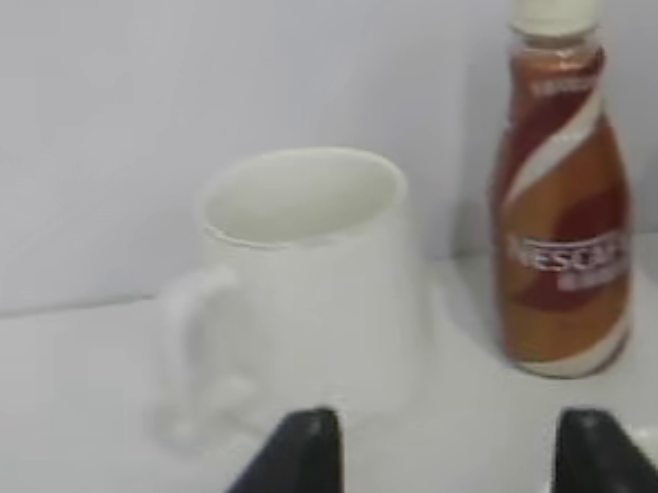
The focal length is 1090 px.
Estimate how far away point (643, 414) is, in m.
0.419
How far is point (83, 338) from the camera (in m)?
0.492
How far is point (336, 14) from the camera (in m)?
0.473
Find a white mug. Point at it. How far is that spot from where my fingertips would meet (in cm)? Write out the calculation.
Where the fingertips would meet: pixel (438, 484), depth ≈ 12.0 cm
White mug: pixel (307, 309), depth ≈ 39.2 cm
Forward = object depth - fingertip depth = 39.2 - 12.0 = 27.2 cm
Right of the fingertips ≈ -4.2 cm
Down from the fingertips ≈ 0.9 cm
Straight-line distance = √(forward² + right² + down²) = √(27.2² + (-4.2)² + 0.9²) = 27.5 cm
